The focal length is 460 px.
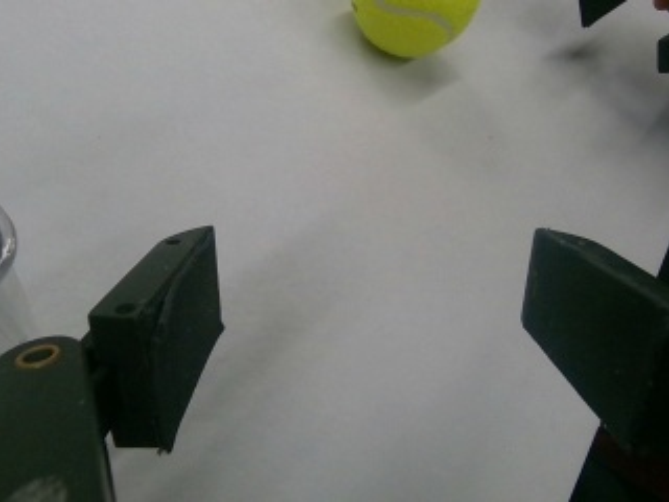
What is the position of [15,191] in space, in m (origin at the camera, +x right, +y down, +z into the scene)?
(-0.106, -0.020, 0.148)

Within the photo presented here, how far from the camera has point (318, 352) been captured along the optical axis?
0.514 feet

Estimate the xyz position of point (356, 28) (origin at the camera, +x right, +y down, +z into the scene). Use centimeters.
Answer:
(1.2, -12.5, 25.4)

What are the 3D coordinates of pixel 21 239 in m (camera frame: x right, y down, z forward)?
(-0.099, -0.004, 0.141)

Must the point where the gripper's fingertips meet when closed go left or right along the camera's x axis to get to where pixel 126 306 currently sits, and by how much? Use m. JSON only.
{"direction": "left", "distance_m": 0.039}

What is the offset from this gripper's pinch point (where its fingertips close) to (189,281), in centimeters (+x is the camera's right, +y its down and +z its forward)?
(-3.4, 0.3, -3.1)

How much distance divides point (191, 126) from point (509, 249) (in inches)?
5.97

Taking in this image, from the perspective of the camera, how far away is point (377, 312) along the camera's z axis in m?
0.17

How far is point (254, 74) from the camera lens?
8.27 inches

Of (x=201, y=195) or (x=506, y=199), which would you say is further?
(x=506, y=199)

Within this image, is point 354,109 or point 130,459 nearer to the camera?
point 130,459

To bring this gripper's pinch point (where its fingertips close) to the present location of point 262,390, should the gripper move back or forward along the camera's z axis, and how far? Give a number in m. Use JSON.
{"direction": "forward", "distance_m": 0.032}

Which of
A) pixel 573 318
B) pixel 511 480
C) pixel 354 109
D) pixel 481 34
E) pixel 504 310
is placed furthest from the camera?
pixel 481 34

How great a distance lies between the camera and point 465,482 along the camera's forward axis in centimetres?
15.3

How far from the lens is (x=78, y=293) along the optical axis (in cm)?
13.9

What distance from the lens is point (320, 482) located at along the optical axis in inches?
5.40

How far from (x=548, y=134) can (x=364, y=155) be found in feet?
0.44

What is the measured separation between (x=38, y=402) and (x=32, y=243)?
0.355 ft

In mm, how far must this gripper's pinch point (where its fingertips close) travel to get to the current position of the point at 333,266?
64

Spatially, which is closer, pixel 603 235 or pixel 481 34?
pixel 603 235

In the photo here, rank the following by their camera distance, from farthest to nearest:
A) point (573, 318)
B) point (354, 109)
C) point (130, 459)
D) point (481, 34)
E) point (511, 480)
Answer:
1. point (481, 34)
2. point (354, 109)
3. point (511, 480)
4. point (130, 459)
5. point (573, 318)

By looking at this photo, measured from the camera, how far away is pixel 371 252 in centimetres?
18.5

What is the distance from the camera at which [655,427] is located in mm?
72

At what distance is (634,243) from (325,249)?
7.28 inches

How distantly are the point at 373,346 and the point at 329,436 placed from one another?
0.117ft

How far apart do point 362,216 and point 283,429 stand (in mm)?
91

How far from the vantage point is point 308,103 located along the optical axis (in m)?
0.21
